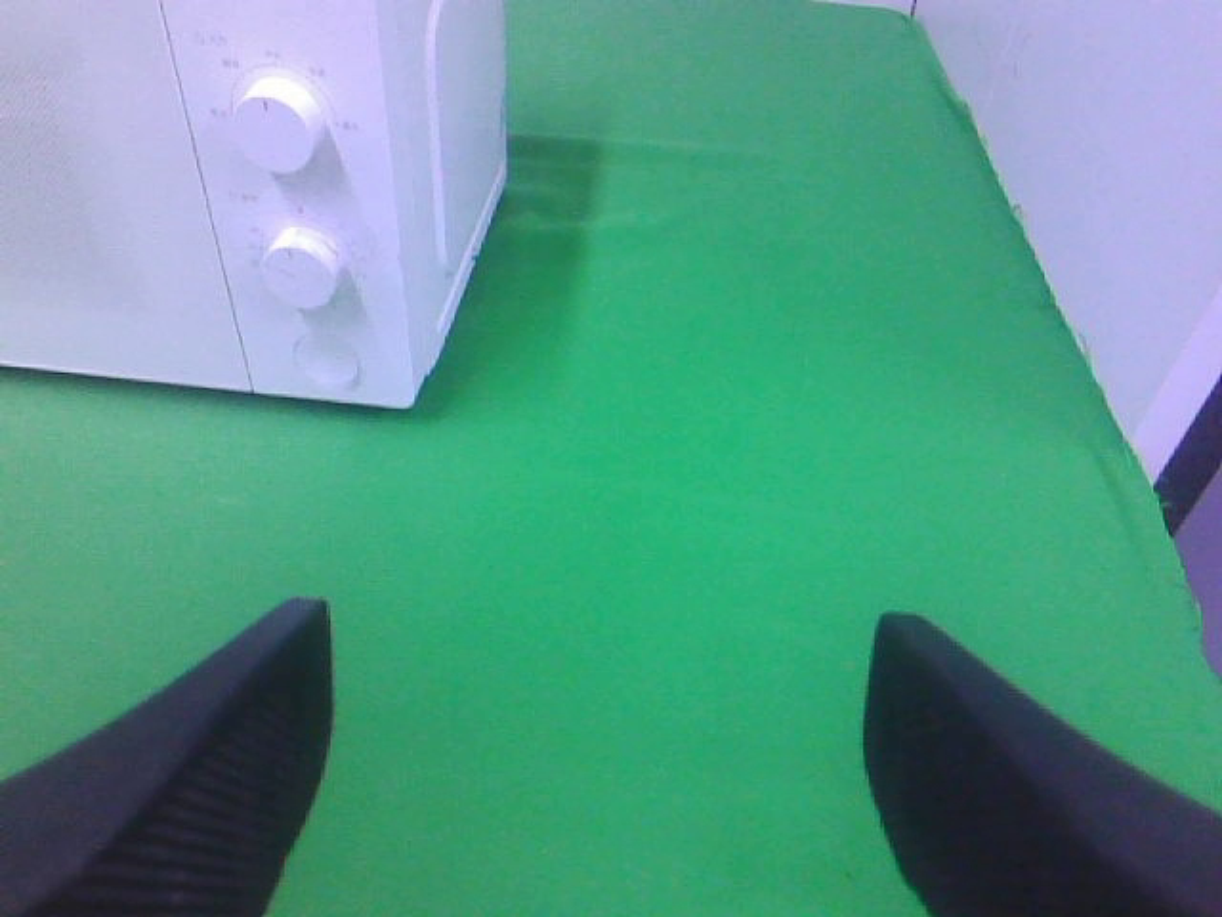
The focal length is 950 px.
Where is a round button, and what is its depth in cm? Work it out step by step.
Location: (277, 115)
Edge pixels: (252, 159), (306, 87)
Apparent span = sqrt((306 - 252)^2 + (159 - 87)^2) = 90 px
Physical span ≈ 4.0 cm
Depth = focal length * physical span / apparent span = 950 * 4.0 / 90 = 42.2 cm
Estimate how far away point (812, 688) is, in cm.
44.0
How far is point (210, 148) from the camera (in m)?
0.450
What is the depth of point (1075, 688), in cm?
44.8
